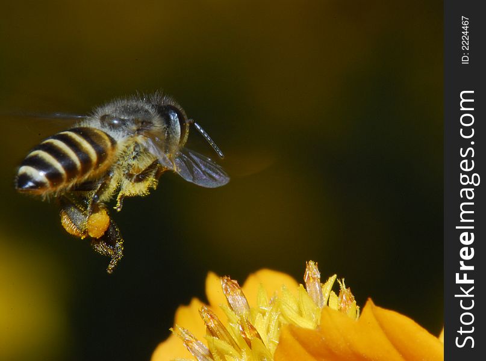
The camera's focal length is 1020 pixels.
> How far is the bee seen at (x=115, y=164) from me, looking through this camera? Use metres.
around 0.059m
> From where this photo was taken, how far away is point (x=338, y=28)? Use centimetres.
around 8.8cm
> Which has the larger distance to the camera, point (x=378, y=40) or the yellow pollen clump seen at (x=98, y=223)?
point (x=378, y=40)
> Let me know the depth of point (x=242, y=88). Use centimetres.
around 8.7cm
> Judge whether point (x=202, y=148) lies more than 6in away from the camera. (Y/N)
N
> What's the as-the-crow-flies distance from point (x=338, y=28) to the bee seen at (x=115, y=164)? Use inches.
around 1.4in
